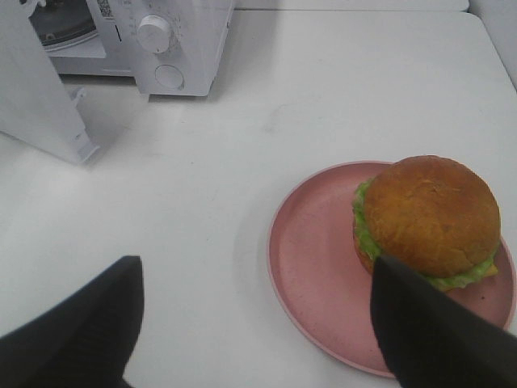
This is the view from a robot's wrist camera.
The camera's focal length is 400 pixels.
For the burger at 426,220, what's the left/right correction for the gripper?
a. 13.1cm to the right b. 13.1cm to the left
a
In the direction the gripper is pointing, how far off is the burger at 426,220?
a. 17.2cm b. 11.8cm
a
